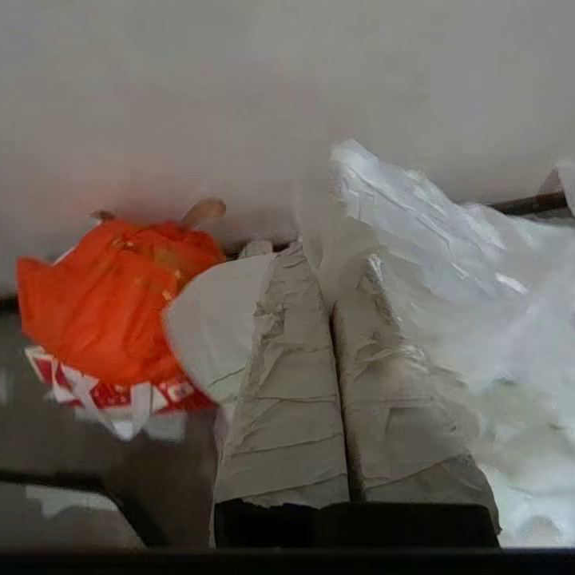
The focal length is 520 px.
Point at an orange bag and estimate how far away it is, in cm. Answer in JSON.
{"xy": [94, 298], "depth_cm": 57.6}
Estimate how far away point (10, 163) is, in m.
0.543
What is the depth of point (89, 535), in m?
0.551
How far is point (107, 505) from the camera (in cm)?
56.6
